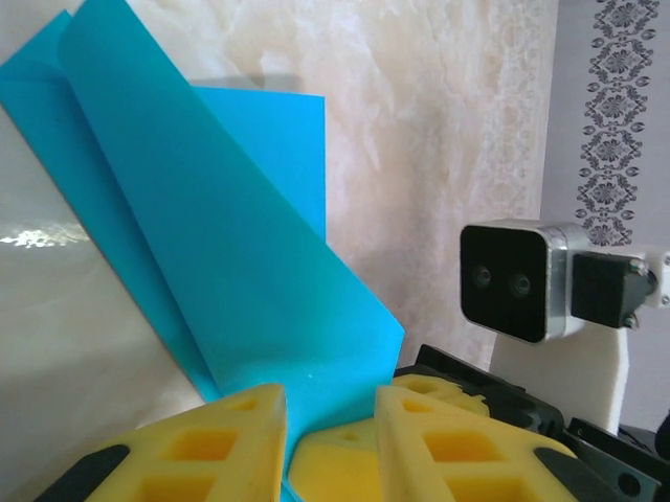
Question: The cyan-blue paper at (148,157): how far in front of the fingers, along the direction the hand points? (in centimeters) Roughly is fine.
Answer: 1 cm

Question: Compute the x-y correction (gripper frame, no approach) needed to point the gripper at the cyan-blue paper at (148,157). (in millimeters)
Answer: left by 35 mm / up by 54 mm

